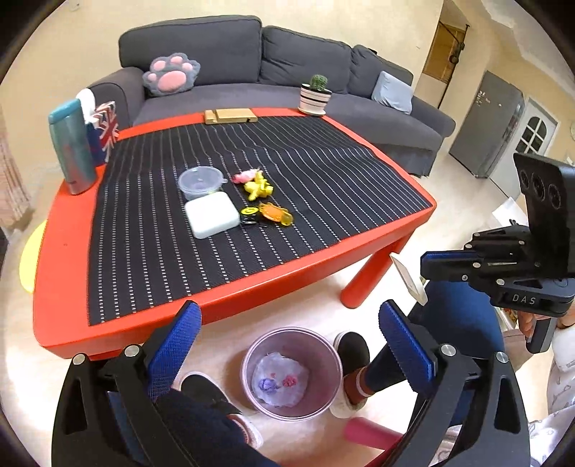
The real-world distance between the spot at pixel (454, 174) and the spot at pixel (168, 129) is approximately 2817 millimeters.
The spot at pixel (292, 258) lies at roughly 242 millimeters from the camera.
Comparing the spot at pixel (300, 182) with the spot at pixel (168, 129), the object at greater depth is the spot at pixel (168, 129).
From the viewpoint of this photo, the spot at pixel (454, 174) is 2009 millimeters away.
The distance between the lens and the spot at pixel (238, 389) is 508 millimeters.
In camera coordinates, the spot at pixel (202, 207) has a depth of 249 millimeters.
The spot at pixel (351, 243) is at a depth of 273 millimeters.
